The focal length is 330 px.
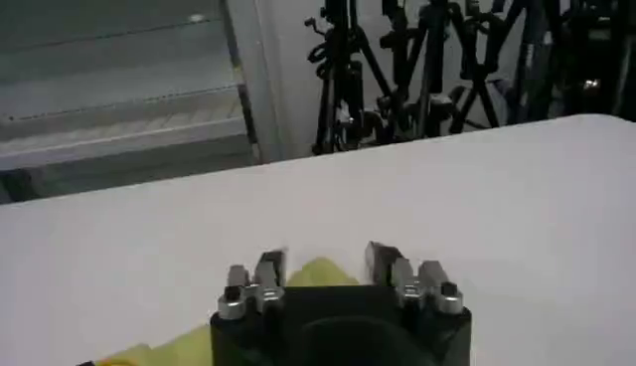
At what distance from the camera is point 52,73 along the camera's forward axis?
29.50 inches

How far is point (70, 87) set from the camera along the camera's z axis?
759 millimetres

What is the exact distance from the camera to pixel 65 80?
0.75 m

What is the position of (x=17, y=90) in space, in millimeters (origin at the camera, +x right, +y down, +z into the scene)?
(-696, -226, 745)

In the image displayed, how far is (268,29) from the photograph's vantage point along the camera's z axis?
1112 millimetres

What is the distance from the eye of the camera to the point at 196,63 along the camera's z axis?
2.539ft

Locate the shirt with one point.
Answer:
(318,270)

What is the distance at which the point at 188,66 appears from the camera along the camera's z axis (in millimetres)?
777

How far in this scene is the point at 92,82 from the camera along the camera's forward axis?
0.76m

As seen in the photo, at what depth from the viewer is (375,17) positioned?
3.535 ft
